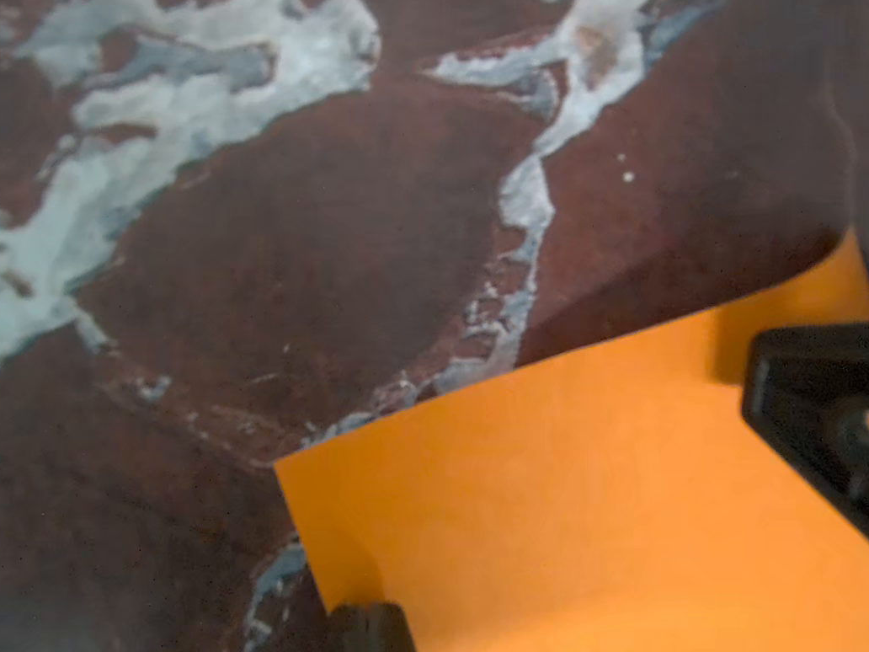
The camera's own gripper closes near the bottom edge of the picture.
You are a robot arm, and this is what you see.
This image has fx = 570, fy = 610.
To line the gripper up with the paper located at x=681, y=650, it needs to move 5.9 centimetres to the right.
